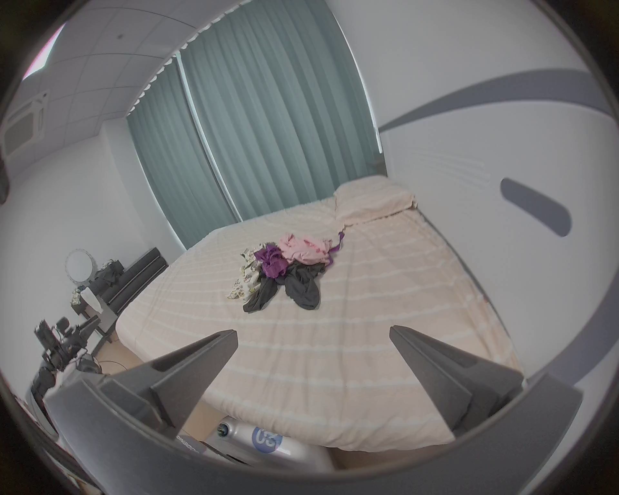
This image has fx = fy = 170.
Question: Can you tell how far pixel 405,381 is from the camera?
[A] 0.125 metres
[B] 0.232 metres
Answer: [B] 0.232 metres

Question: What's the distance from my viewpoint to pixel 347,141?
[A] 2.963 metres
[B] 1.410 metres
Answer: [B] 1.410 metres

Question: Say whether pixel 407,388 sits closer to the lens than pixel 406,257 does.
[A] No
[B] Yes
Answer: [B] Yes

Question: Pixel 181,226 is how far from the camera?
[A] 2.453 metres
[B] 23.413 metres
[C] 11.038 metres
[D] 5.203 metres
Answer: [A] 2.453 metres

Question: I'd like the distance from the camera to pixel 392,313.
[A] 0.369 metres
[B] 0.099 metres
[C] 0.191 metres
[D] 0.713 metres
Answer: [A] 0.369 metres

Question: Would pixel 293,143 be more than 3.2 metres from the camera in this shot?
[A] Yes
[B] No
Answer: [B] No

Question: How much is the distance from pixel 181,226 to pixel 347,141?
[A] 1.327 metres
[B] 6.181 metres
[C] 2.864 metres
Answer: [C] 2.864 metres

